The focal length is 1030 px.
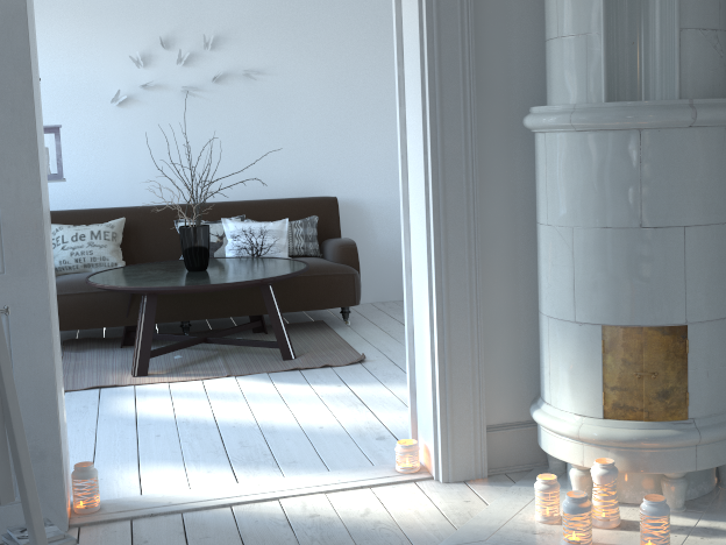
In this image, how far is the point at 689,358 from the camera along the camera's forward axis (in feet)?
10.8

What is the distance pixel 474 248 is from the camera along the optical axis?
368 centimetres

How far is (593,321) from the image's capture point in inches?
131

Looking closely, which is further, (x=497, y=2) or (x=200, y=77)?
(x=200, y=77)

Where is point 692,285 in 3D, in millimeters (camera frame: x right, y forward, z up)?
(1055, 3251, -43)

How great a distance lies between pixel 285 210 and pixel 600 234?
427cm

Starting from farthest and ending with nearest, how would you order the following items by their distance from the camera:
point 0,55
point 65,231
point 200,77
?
point 200,77, point 65,231, point 0,55

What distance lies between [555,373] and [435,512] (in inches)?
24.5

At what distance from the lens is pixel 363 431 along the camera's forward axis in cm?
447

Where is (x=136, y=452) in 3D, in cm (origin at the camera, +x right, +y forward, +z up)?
(-94, 435, -74)

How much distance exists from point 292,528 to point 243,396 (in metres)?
1.81

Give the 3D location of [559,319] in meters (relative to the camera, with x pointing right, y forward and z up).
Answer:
(0.66, 3.45, -0.16)

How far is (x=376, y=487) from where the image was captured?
376 cm

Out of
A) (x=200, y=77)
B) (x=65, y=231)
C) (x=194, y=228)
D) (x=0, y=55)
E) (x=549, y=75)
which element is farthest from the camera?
(x=200, y=77)

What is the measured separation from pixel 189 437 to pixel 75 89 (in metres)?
3.51

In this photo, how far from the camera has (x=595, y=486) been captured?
3.27 metres

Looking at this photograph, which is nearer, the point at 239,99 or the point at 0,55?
the point at 0,55

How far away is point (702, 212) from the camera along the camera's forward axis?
3.23m

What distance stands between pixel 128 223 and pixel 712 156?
186 inches

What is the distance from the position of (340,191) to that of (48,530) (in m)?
5.01

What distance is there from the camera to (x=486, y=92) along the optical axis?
368 cm

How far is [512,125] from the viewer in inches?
146

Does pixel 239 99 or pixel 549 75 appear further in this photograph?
pixel 239 99
